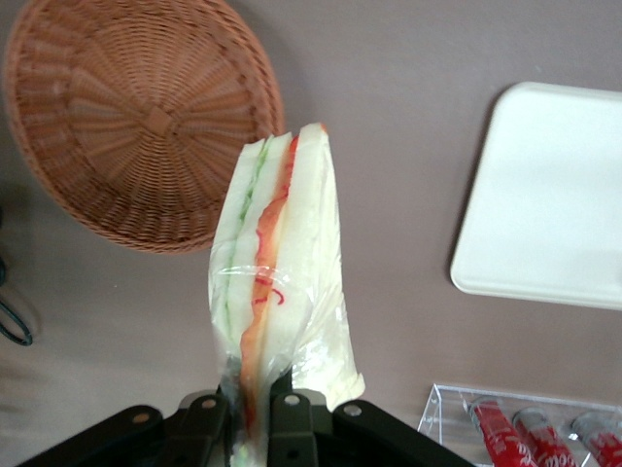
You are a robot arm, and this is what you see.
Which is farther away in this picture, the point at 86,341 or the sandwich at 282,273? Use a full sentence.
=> Depth comparison of the point at 86,341 and the sandwich at 282,273: the farther is the point at 86,341.
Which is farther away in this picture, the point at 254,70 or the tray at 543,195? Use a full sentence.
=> Depth comparison of the point at 254,70 and the tray at 543,195: the farther is the tray at 543,195.
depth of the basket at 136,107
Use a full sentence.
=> In camera coordinates, the basket at 136,107 has a depth of 42.5 cm.
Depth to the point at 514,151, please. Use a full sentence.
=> The point at 514,151 sits 44.7 cm from the camera.
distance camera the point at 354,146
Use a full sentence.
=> The picture puts the point at 354,146 at a depth of 45.3 cm.
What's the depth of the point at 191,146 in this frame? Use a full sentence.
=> By my estimate, the point at 191,146 is 44.0 cm from the camera.
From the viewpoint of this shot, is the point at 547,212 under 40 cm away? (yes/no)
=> no
